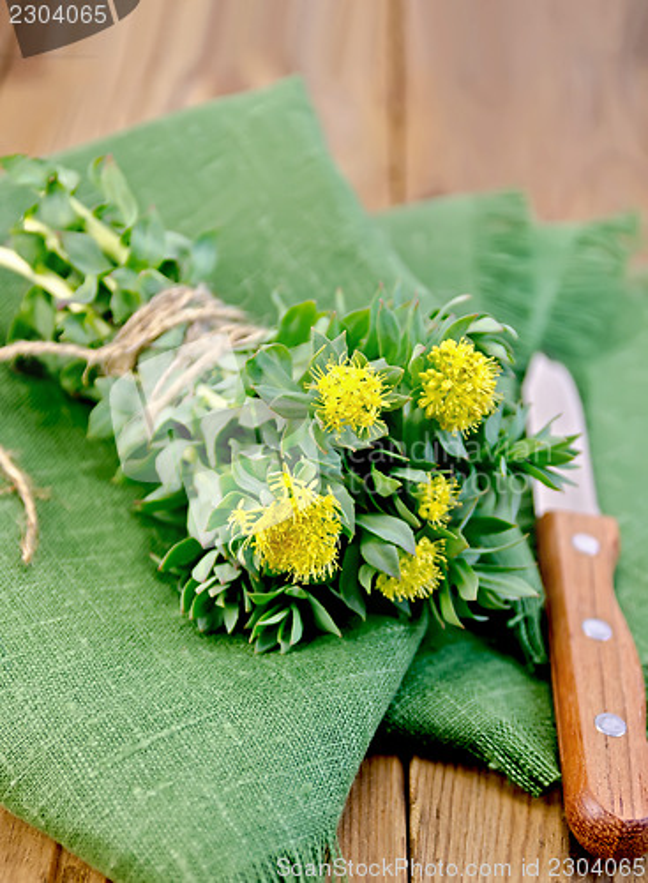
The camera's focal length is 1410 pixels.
**Is the metal blade at [564, 422] out past 33 centimetres from the camera?**
Yep

**For this image, determine the depth of the yellow flower head at [293, 530]. A rough figure will do.**
I'd say 35 centimetres.

**how far away is the spot at [535, 647] from the camera in this shot
A rough figure will do.**
It's roughly 40 centimetres from the lens.

**In this picture, how far from the camera is the green leaf at [352, 581]? A rough figure will do.**
Estimated at 37 centimetres.

**how far away is the green stem at [101, 233] from the camera in this shot
A rough figure will do.**
Its depth is about 41 centimetres.

**Is the camera more than 80 centimetres away from the spot at [595, 535]?**
Nope

**How far off is the spot at [172, 283] from whoever took this picture? A rough figure will do.**
Close to 41 centimetres.

